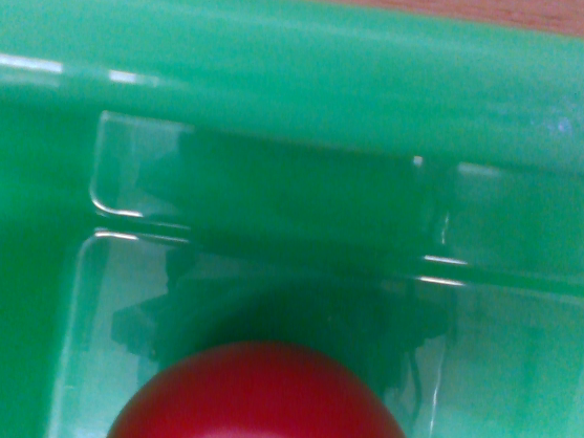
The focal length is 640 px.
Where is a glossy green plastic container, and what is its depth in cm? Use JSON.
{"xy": [14, 311], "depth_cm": 16.4}
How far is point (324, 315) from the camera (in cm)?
18.5
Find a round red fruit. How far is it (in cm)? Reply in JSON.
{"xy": [256, 426], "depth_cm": 12.4}
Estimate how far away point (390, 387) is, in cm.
18.6
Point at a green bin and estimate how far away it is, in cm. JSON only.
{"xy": [265, 195], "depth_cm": 18.1}
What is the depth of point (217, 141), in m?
0.18
